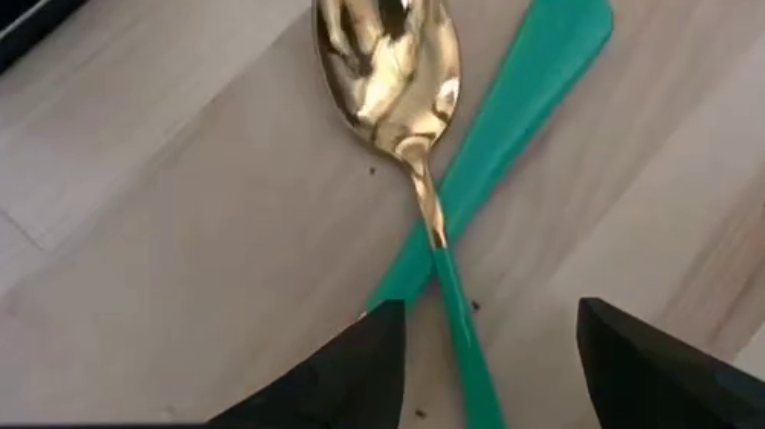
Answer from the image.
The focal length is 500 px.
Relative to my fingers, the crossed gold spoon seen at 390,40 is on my left.
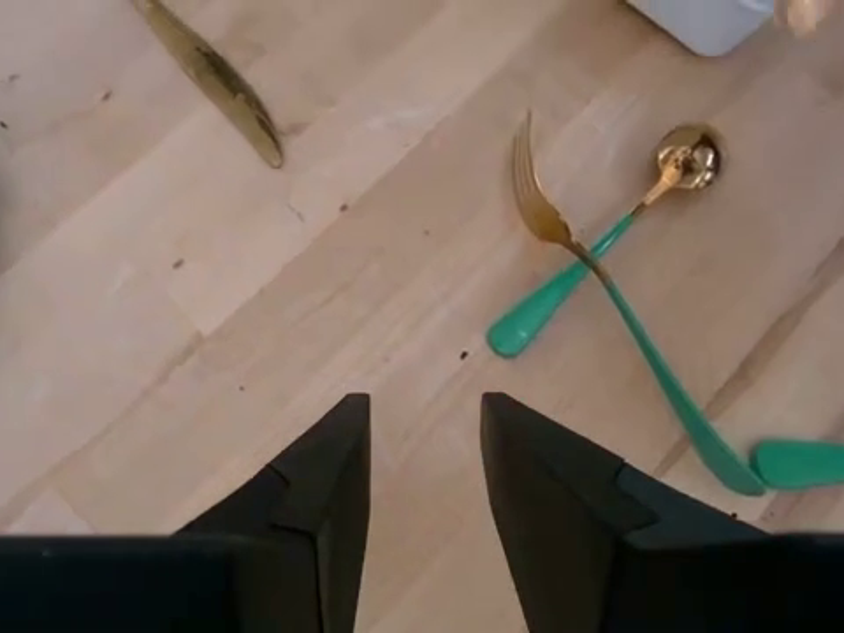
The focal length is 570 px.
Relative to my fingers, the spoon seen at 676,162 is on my right.
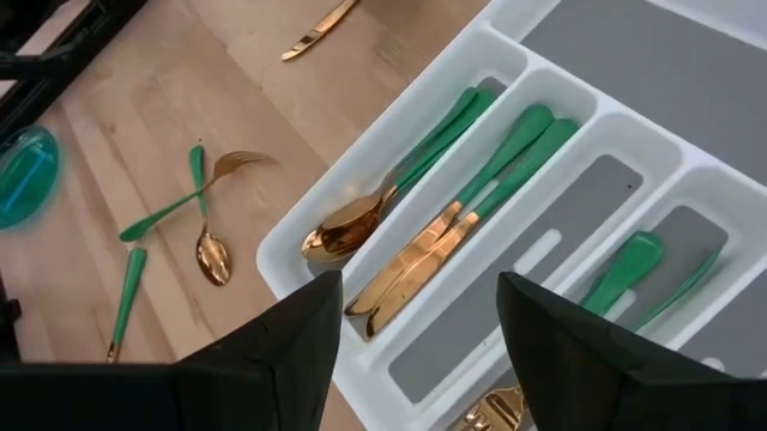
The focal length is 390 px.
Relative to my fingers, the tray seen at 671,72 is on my right.
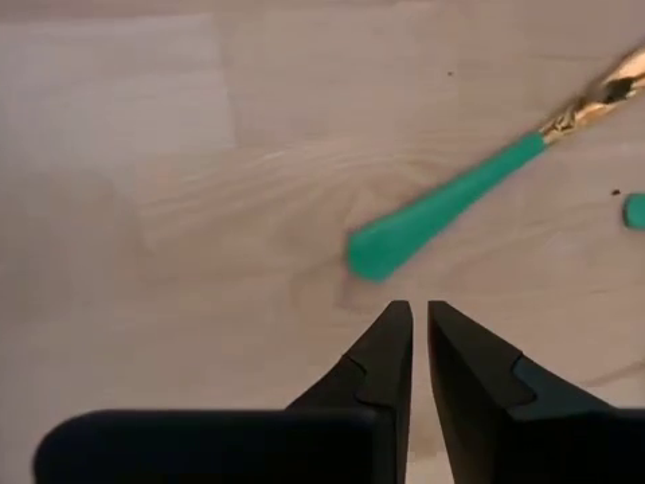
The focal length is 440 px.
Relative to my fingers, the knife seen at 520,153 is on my right.
